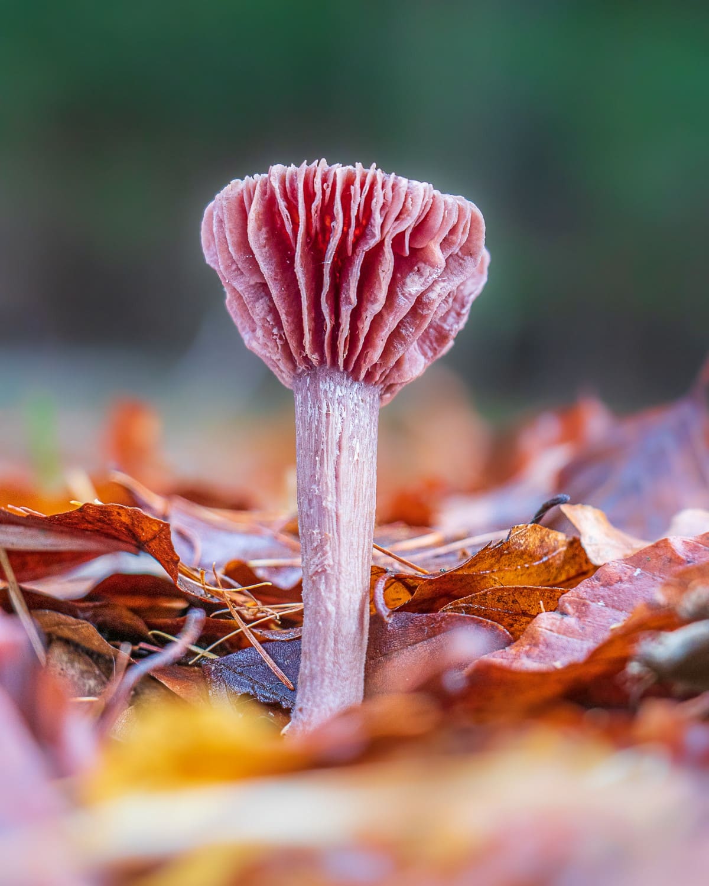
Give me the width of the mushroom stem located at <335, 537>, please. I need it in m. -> 0.011 metres.
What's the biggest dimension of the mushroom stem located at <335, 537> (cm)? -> 5.2 centimetres.
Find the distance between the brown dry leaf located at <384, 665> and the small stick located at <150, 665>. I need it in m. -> 0.035 metres.
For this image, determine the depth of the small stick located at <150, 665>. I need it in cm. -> 15.5 centimetres.
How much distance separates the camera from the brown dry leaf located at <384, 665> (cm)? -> 16.6 centimetres.
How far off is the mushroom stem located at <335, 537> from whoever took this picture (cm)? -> 16.7 centimetres.
